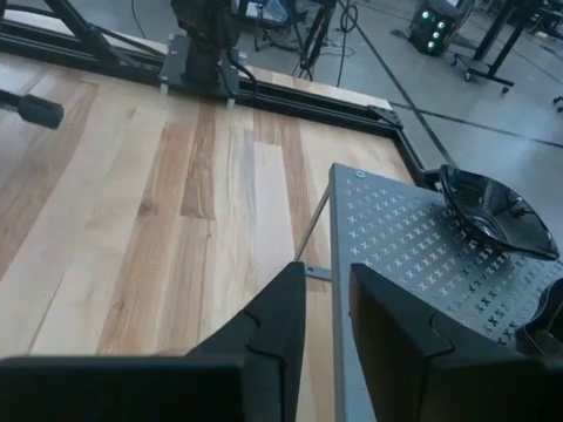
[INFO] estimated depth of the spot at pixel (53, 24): 67.8 cm
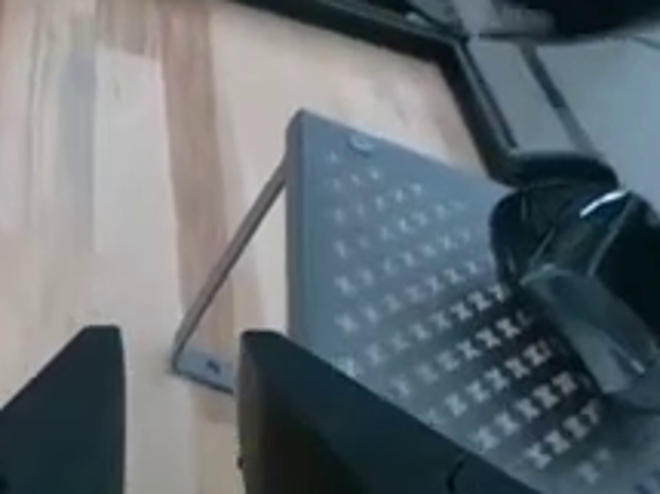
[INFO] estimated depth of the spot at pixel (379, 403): 9.0 cm
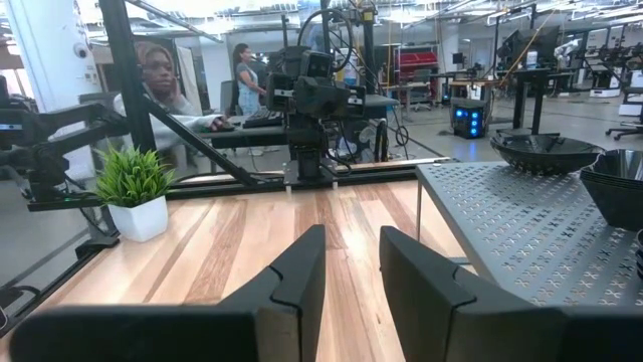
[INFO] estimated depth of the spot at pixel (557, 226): 23.7 cm
